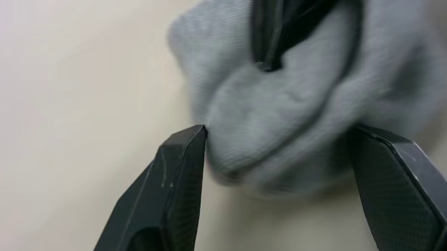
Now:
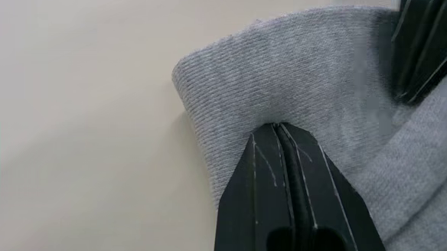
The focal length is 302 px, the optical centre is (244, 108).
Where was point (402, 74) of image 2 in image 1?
moved
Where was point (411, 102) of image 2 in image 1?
moved
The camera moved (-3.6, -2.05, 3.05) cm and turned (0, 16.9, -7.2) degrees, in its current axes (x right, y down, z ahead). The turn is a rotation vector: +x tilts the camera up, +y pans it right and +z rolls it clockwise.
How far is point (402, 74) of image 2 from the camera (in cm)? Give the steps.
Match in image 1: it moved, so can't triangulate
Estimated depth ~ 9.9 cm
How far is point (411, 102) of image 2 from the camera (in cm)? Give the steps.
Match in image 1: it moved, so can't triangulate
Estimated depth ~ 9.8 cm
